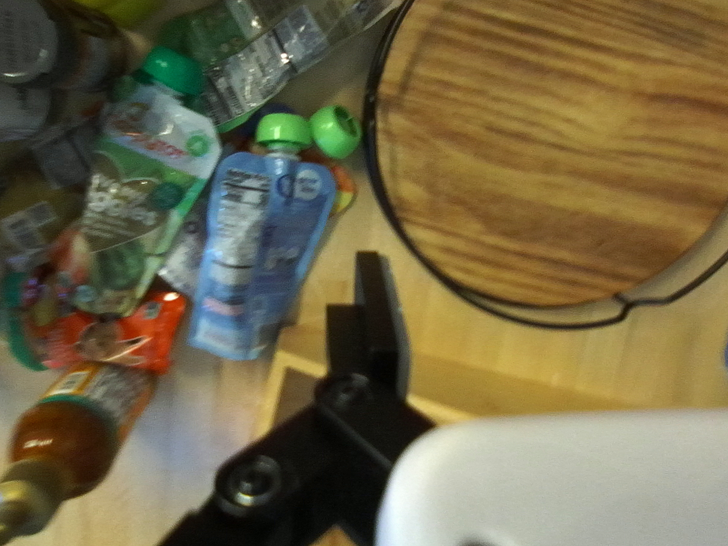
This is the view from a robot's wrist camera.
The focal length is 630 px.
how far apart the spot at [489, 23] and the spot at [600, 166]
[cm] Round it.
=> 11
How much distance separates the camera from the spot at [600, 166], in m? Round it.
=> 0.40
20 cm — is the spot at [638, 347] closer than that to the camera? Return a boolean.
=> false
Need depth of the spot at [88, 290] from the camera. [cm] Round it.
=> 38
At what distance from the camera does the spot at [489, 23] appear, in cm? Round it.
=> 37
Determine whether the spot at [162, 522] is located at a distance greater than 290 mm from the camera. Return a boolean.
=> true
